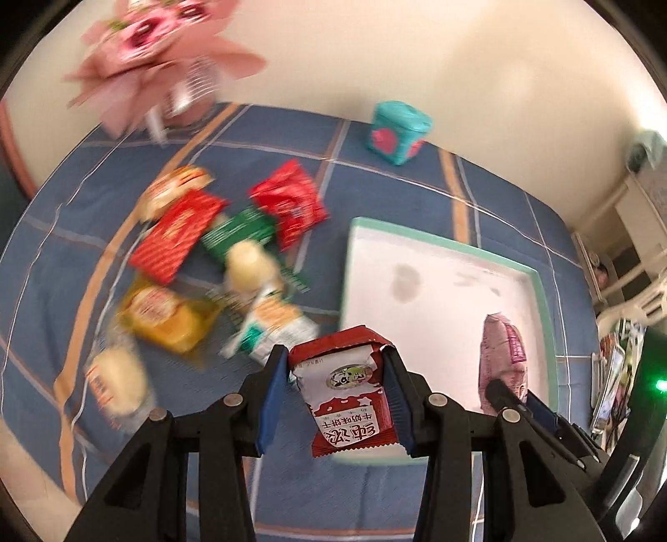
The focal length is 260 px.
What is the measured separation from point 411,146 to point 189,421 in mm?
424

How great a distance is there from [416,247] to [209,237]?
23.1 centimetres

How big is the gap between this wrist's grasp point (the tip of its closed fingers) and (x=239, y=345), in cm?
8.2

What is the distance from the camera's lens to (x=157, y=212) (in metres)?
0.235

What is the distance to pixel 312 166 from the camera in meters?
0.333

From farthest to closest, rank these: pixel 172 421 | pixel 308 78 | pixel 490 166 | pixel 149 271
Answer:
pixel 490 166 > pixel 308 78 > pixel 149 271 > pixel 172 421

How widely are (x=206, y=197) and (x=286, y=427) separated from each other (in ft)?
0.829

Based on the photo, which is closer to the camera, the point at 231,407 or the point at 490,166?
the point at 231,407

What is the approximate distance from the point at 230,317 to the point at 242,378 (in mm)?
58

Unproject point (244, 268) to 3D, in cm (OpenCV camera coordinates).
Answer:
(-7.2, -1.5, 20.0)

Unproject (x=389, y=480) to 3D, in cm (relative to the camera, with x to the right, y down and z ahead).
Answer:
(5.3, 17.9, 18.2)

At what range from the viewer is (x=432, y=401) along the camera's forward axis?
0.073 m

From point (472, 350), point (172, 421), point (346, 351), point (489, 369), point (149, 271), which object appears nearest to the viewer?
point (172, 421)

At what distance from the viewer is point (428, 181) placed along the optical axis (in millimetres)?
371

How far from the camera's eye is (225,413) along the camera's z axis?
0.223 ft

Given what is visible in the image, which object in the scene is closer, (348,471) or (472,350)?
(348,471)

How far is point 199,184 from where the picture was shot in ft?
0.873

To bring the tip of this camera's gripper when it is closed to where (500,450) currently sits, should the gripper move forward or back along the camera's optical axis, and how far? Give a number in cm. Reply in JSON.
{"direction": "back", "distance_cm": 7.9}

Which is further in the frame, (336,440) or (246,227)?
(246,227)

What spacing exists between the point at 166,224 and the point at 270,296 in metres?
0.150

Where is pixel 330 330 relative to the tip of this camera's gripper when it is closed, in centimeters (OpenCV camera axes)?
(-0.1, 0.7, 11.0)

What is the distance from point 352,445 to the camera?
12.5 cm

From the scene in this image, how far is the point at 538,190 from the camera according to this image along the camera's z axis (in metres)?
0.449

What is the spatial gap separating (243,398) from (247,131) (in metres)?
0.427

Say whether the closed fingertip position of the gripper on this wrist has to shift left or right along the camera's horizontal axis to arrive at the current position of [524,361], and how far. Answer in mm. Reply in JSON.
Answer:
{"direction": "right", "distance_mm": 151}

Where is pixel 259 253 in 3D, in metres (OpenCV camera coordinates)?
(-0.060, -0.027, 0.205)

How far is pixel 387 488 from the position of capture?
7.00 inches
